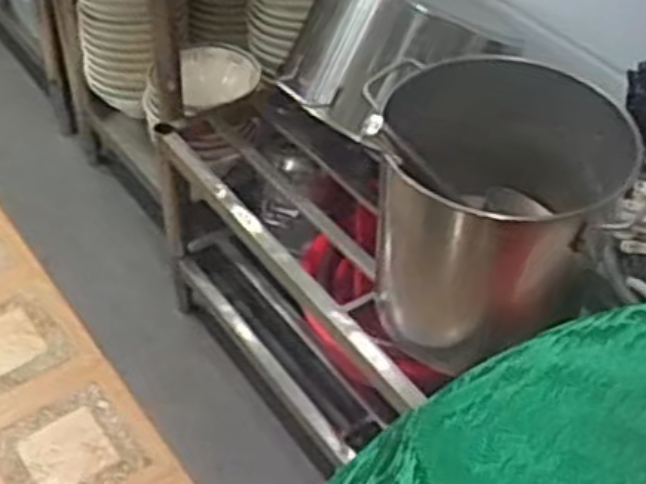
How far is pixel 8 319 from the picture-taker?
1764 millimetres

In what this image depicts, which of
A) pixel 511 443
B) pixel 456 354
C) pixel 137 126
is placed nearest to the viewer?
pixel 511 443

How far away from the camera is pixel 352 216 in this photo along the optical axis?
1.575m

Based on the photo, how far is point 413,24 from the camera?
1235 millimetres

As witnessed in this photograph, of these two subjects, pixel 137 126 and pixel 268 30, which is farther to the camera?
pixel 137 126

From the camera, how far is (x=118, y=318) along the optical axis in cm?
187.9

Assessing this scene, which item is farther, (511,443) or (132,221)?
(132,221)

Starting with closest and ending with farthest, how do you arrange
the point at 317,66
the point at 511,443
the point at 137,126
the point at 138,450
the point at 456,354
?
the point at 511,443 < the point at 456,354 < the point at 317,66 < the point at 138,450 < the point at 137,126

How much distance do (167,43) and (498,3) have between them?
554mm

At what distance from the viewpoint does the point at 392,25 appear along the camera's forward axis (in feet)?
4.050

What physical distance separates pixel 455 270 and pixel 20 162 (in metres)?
1.142

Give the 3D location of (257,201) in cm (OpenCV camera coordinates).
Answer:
(-12.0, -7.5, 167.7)

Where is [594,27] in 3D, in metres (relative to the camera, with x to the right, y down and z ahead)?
(0.415, -0.327, 1.389)

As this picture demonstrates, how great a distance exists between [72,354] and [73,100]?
23.56 inches

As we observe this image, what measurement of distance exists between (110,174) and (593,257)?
4.001 ft

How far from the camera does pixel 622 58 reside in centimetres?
135.5

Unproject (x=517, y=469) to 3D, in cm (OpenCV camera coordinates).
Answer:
(4.4, 5.2, 20.6)

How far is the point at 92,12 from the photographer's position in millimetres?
1719

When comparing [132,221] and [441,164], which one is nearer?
[441,164]

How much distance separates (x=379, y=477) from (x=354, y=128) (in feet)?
3.595

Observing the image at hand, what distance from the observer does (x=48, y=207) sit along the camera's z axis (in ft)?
6.369

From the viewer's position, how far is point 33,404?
1637mm

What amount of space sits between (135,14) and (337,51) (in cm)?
52.2
